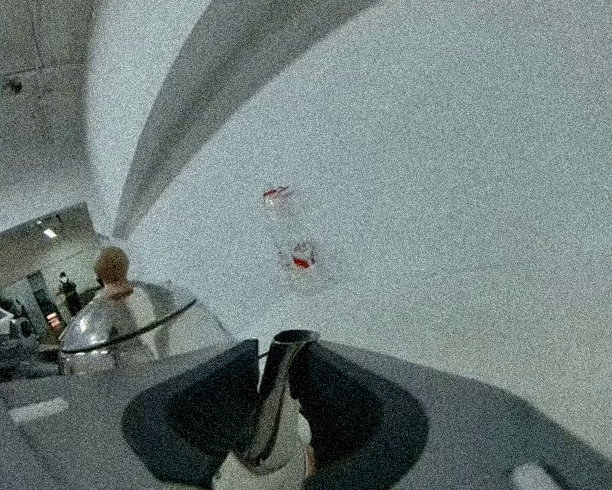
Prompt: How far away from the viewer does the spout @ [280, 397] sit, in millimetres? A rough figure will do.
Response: 97 mm

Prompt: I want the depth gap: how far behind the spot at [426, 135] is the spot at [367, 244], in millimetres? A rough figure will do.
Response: 159 mm

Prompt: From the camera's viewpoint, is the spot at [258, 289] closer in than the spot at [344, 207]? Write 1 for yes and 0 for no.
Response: 0

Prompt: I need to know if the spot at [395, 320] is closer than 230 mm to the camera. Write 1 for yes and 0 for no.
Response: 0

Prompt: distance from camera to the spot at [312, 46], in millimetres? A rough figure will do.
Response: 378 mm

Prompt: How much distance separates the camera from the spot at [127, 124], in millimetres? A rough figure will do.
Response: 711 mm

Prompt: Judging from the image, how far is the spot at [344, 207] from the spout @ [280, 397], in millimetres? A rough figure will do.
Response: 452 mm

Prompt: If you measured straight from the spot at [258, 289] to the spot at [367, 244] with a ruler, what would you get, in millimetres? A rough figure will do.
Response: 510 mm

